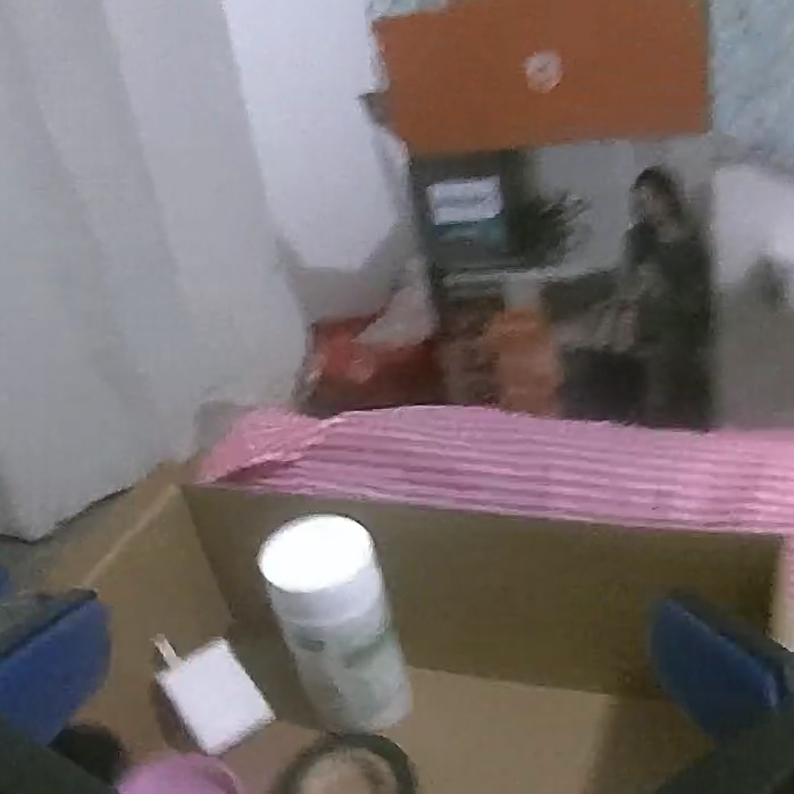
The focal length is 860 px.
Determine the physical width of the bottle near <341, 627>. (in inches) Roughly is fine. 2 in
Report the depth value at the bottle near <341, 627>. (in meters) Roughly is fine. 0.35 m
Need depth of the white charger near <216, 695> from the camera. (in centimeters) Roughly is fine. 38 cm
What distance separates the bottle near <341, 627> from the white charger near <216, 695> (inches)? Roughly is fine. 3 in
